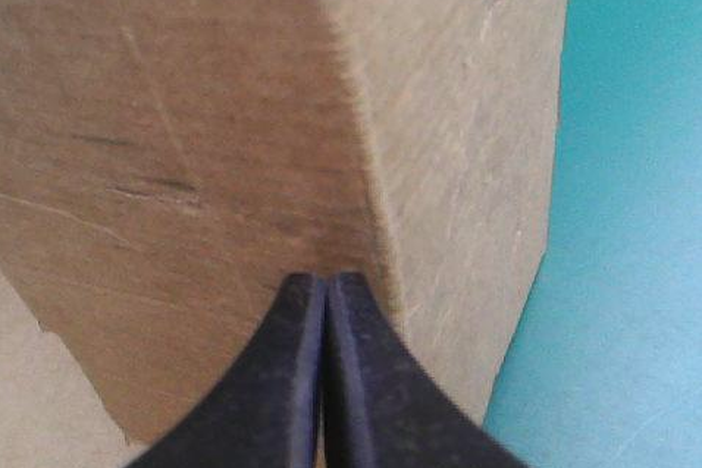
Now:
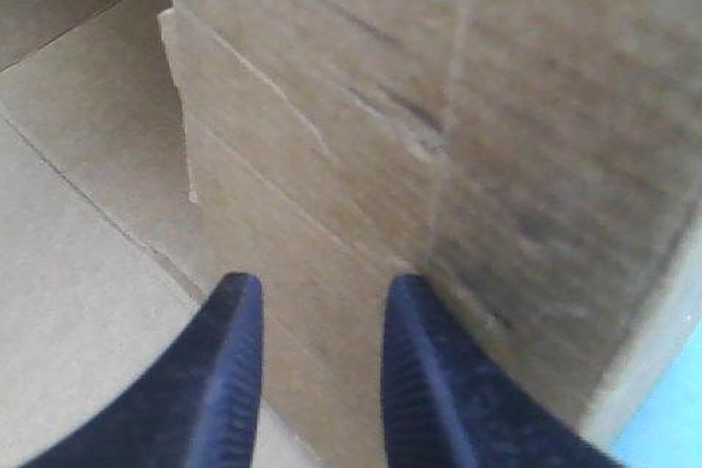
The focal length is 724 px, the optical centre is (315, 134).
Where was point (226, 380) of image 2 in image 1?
on the gripper
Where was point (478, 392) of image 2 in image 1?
on the gripper
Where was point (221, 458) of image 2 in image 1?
on the gripper
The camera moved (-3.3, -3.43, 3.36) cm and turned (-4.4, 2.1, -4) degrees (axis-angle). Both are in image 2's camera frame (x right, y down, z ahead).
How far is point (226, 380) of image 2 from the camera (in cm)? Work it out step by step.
Match in image 1: it moves with the camera, so can't triangulate
Estimated depth ~ 8.6 cm
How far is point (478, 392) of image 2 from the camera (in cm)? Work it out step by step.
Match in image 1: it moves with the camera, so can't triangulate
Estimated depth ~ 8.3 cm
